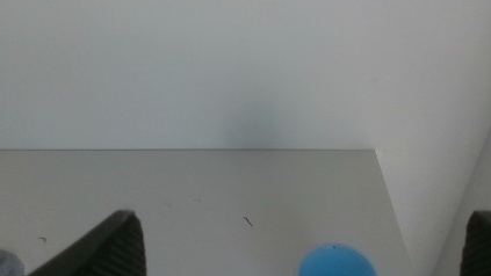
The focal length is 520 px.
Input: How far is the cup from the end of the gripper fingers?
Output: 376 mm
